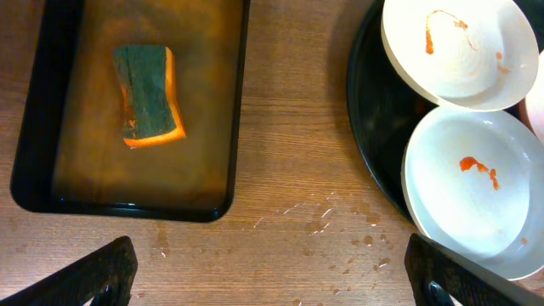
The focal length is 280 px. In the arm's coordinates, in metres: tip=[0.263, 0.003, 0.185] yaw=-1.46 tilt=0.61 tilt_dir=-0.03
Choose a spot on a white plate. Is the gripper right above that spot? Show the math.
White plate: at (478, 219)
Going straight down, the gripper lands at: (252, 212)
Offset right in the picture ≈ 0.243 m
Offset up in the picture ≈ -0.006 m
Picture right, in the arm's axes = (cos(yaw), sin(yaw)) = (cos(-1.46), sin(-1.46)) = (0.111, -0.994)
Picture up, in the arm's axes = (-sin(yaw), cos(yaw)) = (0.994, 0.111)
Move = offset right * picture right + offset up * picture up = 0.243 * (0.111, -0.994) + (-0.006) * (0.994, 0.111) = (0.021, -0.242) m
Goal = tip + move = (0.263, 0.003) + (0.021, -0.242) = (0.284, -0.239) m
Length of the move = sqrt(0.021^2 + (-0.242)^2) = 0.243 m
Lined up (within 0.02 m)? 0.243 >= 0.02, so no
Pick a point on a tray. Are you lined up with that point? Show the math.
Tray: at (80, 174)
Going straight down, the gripper lands at: (252, 212)
Offset right in the picture ≈ -0.171 m
Offset up in the picture ≈ 0.036 m
Picture right, in the arm's axes = (cos(yaw), sin(yaw)) = (cos(-1.46), sin(-1.46)) = (0.111, -0.994)
Picture up, in the arm's axes = (-sin(yaw), cos(yaw)) = (0.994, 0.111)
Move = offset right * picture right + offset up * picture up = -0.171 * (0.111, -0.994) + 0.036 * (0.994, 0.111) = (0.017, 0.174) m
Goal = tip + move = (0.263, 0.003) + (0.017, 0.174) = (0.280, 0.177) m
Length of the move = sqrt(0.017^2 + 0.174^2) = 0.175 m
Lined up (within 0.02 m)? 0.175 >= 0.02, so no
